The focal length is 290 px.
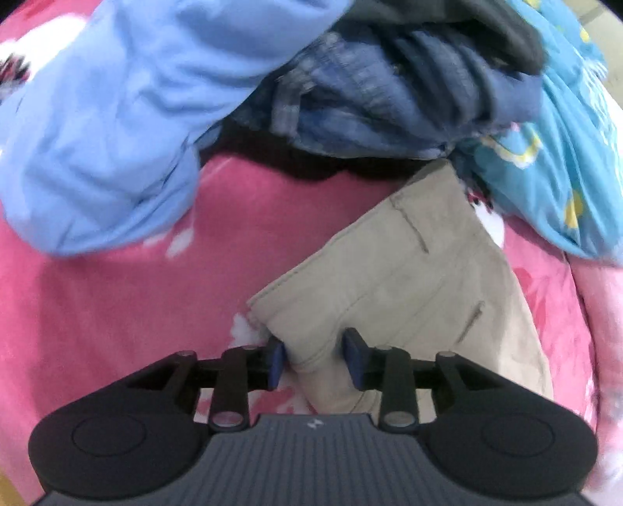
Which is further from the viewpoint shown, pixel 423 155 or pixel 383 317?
pixel 423 155

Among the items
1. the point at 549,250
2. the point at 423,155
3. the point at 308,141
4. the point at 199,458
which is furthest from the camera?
the point at 549,250

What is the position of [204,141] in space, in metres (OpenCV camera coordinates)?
(-0.062, -0.077, 0.151)

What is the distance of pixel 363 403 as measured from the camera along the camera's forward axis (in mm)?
157

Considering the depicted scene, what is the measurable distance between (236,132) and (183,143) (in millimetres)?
70

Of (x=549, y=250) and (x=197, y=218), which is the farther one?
(x=549, y=250)

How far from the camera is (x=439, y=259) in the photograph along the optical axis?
0.662 ft

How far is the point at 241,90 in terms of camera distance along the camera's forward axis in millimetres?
137

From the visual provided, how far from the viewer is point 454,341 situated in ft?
0.609

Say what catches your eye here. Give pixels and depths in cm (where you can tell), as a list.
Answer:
- light blue garment [116,116]: 9.9 cm
- beige trousers [409,280]: 18.9 cm
- turquoise quilt [564,155]

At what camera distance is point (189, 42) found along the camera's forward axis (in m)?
0.105

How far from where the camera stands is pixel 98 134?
0.096 meters

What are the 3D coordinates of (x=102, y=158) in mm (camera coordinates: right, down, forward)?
(-94, -52, 100)

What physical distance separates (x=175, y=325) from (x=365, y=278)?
115 millimetres

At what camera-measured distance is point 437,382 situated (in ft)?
0.294

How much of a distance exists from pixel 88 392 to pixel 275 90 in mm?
202

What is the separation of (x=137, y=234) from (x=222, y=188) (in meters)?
0.066

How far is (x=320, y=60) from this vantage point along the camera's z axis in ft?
0.430
